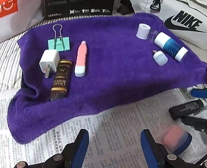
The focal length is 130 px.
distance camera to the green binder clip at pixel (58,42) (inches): 9.0
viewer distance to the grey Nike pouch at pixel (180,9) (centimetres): 28.3
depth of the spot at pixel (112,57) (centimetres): 23.7
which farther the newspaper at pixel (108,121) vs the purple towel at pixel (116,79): purple towel
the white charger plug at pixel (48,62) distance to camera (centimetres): 18.4
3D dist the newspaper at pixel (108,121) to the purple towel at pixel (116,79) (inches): 2.8
